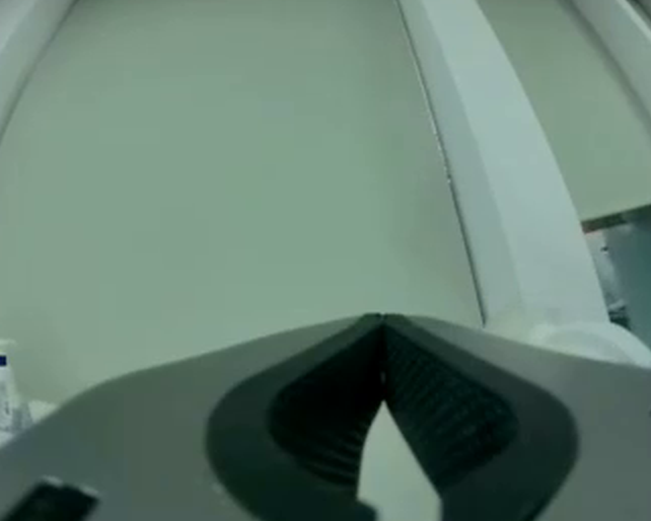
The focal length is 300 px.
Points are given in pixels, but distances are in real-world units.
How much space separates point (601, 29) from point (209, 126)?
5.534 feet

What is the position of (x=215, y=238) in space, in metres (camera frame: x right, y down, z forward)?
(-0.254, -0.044, 0.720)

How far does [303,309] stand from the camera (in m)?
0.701

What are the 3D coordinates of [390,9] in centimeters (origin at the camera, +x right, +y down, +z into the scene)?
(19.4, -85.0, 79.1)

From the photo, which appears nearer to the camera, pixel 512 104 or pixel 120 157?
pixel 512 104

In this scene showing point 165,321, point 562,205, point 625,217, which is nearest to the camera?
point 562,205

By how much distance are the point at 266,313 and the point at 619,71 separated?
1.609 metres

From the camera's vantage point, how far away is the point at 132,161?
2.445ft

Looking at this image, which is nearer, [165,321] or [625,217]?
[165,321]

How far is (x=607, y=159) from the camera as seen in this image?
27.98 inches

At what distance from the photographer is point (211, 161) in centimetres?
74.1

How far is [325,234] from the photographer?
2.353 feet

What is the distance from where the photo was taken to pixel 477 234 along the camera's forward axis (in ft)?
2.128

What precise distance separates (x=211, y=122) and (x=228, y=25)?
1.252ft

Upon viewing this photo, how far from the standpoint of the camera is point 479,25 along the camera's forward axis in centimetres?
60.3

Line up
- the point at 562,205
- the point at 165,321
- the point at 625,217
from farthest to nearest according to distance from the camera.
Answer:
the point at 625,217 → the point at 165,321 → the point at 562,205

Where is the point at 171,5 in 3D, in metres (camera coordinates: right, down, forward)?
(-0.607, -0.844, 0.813)

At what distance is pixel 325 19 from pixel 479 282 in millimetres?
927

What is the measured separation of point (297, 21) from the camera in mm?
788

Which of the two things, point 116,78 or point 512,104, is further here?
point 116,78

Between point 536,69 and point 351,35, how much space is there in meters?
0.679

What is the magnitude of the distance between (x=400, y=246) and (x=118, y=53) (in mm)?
1073

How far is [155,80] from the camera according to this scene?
77.5cm
